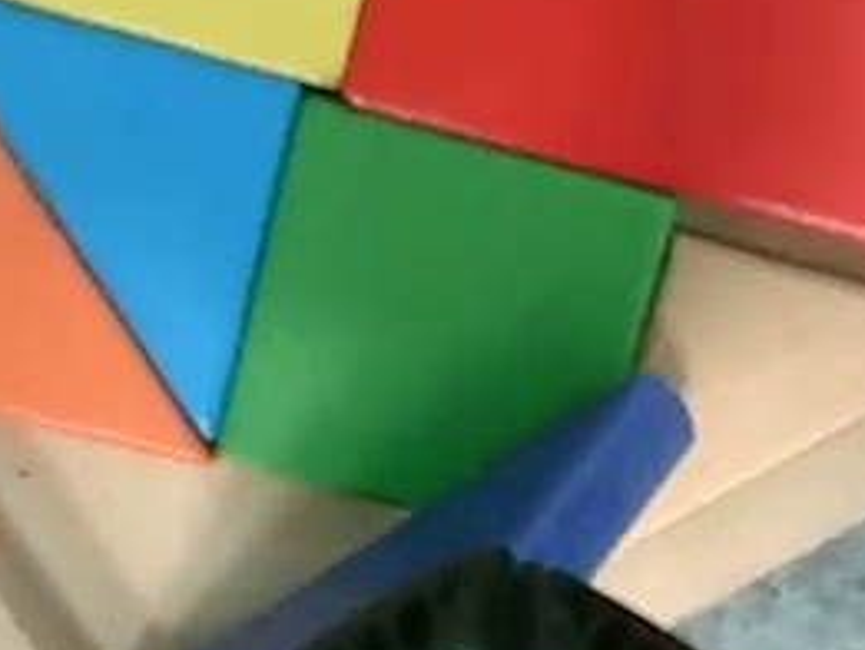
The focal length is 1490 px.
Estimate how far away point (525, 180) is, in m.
0.134
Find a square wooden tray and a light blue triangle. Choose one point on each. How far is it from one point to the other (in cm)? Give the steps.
Square wooden tray: pixel (44, 562), depth ≈ 14.7 cm
Light blue triangle: pixel (147, 140), depth ≈ 13.2 cm
Gap in the image plane ≈ 4.2 cm
Depth gap = 14.7 - 13.2 = 1.5 cm
Straight-line distance = sqrt(gap in the image plane^2 + depth gap^2) = sqrt(4.2^2 + 1.5^2) = 4.5 cm
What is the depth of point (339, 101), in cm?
13.3
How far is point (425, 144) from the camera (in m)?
0.133
